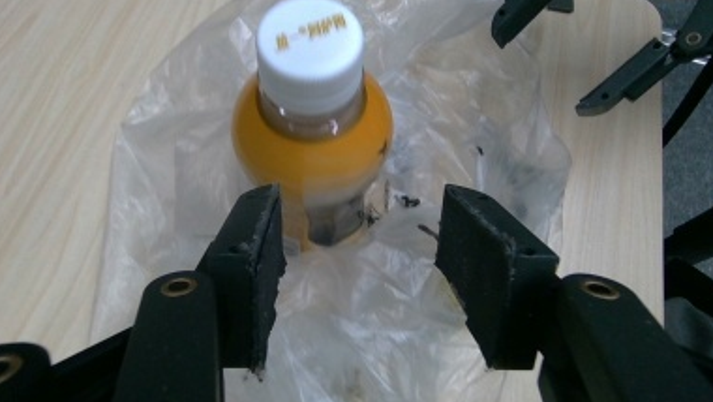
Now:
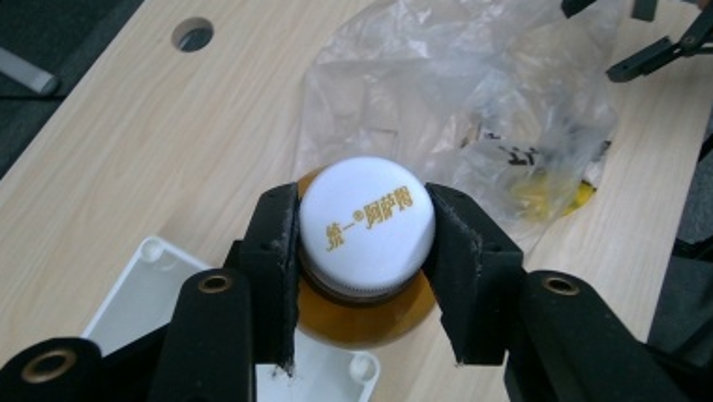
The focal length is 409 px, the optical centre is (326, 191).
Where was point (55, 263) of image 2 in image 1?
out of view
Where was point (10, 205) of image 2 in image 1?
out of view
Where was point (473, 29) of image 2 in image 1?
hidden
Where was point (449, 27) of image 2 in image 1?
hidden
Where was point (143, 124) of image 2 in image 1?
out of view
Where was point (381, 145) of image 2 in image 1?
hidden
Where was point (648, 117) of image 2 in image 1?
[598, 141]
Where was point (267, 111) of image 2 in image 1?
[64, 198]
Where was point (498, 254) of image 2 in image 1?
on the gripper
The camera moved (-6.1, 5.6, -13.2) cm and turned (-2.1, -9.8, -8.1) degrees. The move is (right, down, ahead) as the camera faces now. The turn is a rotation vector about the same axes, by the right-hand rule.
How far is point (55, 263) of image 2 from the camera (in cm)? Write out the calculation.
Same point in image 1: out of view, so can't triangulate
Depth by eye ≈ 38.7 cm
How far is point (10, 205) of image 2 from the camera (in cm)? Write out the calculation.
Same point in image 1: out of view, so can't triangulate
Depth by eye ≈ 41.1 cm
